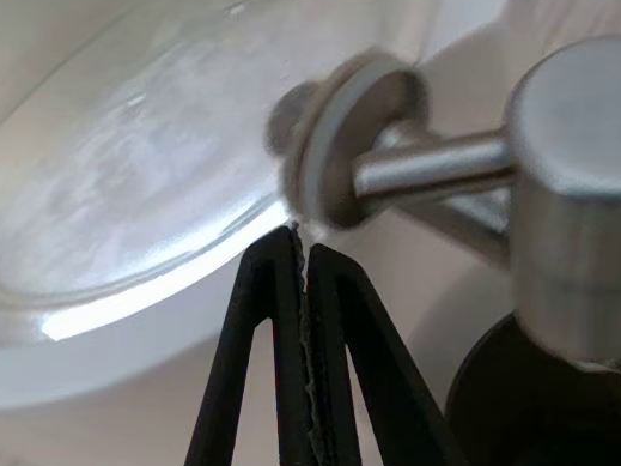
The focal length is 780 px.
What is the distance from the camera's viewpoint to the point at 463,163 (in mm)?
109

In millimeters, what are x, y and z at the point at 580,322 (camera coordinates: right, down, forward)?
(38, 13, 115)

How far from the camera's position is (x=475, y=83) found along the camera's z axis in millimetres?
165

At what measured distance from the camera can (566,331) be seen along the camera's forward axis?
0.12m

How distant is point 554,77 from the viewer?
0.326 feet

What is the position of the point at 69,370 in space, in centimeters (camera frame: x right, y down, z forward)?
(-4.4, 2.5, 13.7)

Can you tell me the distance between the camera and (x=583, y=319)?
0.377 ft

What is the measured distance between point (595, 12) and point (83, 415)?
0.38 m

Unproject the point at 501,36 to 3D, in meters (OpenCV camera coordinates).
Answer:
(0.037, -0.038, 0.161)

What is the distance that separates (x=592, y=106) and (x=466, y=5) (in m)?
0.07

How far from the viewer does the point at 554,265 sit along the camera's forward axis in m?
0.11

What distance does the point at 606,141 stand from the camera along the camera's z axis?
9.3cm

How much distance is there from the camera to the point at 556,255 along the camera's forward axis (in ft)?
0.35

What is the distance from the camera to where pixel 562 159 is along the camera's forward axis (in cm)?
9.4
